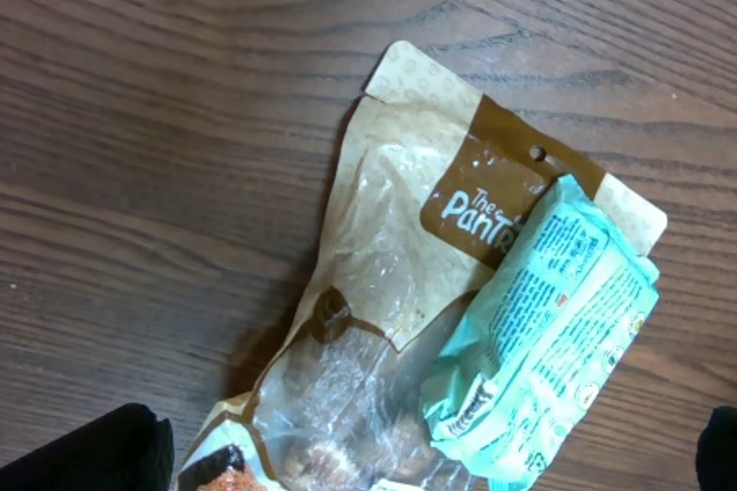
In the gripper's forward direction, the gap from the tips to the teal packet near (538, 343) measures eleven centimetres.
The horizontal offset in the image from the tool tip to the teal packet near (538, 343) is five centimetres to the right.
